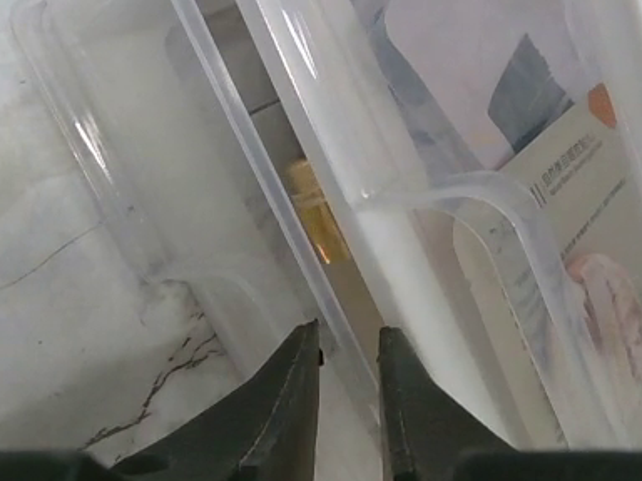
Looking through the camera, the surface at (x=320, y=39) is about 134 mm away.
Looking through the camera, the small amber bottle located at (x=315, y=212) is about 159 mm away.
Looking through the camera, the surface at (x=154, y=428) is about 179 mm away.
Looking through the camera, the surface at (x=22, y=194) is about 165 mm away.
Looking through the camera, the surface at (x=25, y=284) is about 162 mm away.
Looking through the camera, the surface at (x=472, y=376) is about 146 mm away.
